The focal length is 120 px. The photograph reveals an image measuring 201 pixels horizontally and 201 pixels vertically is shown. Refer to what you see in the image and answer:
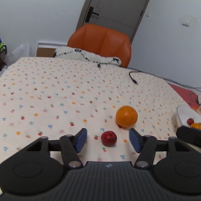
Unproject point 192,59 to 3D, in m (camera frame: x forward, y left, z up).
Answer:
(0.756, -0.837, 0.387)

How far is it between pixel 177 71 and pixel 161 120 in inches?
37.69

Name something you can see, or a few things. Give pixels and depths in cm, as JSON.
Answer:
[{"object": "small red fruit", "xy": [109, 138], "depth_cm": 16.5}, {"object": "orange chair", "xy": [100, 41], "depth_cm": 81.3}, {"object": "bowl", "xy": [181, 110], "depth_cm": 28.7}]

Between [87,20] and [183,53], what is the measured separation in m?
1.246

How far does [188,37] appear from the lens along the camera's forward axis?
29.53 inches

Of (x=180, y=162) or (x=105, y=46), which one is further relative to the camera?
(x=105, y=46)

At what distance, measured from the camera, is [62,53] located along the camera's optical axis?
0.698 metres

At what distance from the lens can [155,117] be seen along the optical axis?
0.273 m

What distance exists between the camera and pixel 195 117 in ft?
0.973

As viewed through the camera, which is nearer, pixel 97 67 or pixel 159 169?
pixel 159 169

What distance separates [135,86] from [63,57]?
20.84 inches

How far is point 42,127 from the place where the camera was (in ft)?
0.539

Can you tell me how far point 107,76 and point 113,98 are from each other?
129 millimetres

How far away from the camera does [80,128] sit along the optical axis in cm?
18.6

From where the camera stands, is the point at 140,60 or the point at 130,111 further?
the point at 140,60

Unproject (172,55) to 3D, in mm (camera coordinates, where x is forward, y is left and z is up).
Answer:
(973, -749, 487)

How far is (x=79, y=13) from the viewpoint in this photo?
3.901ft

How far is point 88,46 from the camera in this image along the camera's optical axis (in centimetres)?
81.2
